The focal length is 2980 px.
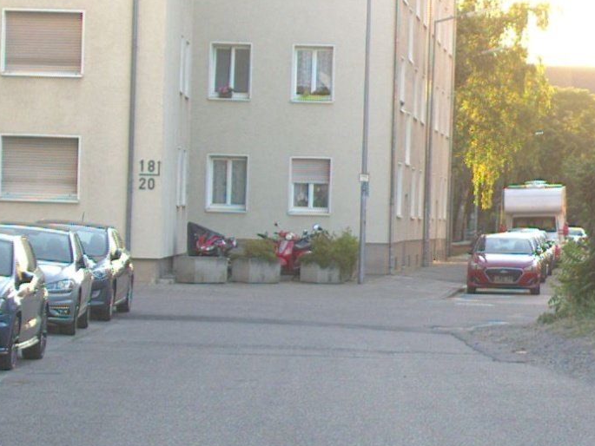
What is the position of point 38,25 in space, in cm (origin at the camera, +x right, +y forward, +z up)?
(-573, 6629, 436)

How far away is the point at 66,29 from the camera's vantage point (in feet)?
217

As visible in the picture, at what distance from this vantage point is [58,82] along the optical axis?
217 feet

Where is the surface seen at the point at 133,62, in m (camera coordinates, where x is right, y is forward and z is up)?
(-3.62, 65.95, 3.51)

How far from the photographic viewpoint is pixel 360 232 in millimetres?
71458

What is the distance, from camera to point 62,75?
2600 inches

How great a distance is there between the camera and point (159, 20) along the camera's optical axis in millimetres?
65992

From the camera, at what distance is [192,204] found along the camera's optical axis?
6704 cm

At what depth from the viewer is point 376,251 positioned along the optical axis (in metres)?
73.7

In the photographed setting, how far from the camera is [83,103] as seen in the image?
216 feet

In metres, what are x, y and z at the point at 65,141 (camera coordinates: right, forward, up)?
(-5.14, 66.28, 1.80)

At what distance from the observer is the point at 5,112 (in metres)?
66.1
